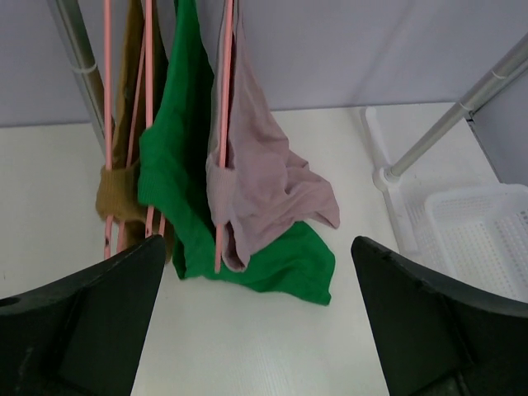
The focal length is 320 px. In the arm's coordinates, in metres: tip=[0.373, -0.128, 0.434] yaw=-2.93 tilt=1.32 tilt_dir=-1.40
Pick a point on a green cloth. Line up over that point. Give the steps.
Green cloth: pixel (295, 266)
Spot straight below the gripper: (212, 323)
Error right in the image: about 0.137 m
Error up in the image: about 0.099 m
Image right, in the arm's axes = (cos(yaw), sin(yaw)) = (cos(-2.93), sin(-2.93)) = (-0.978, -0.210)
Image up, in the arm's axes = (-sin(yaw), cos(yaw)) = (0.210, -0.978)
Move = error right * image right + error up * image up = 0.137 * (-0.978, -0.210) + 0.099 * (0.210, -0.978) = (-0.113, -0.126) m
Target = tip + move = (0.373, -0.128) + (-0.113, -0.126) = (0.260, -0.254) m
Length of the move = sqrt((-0.113)^2 + (-0.126)^2) = 0.169 m
Already lined up (within 0.02 m)? 0.169 >= 0.02, so no
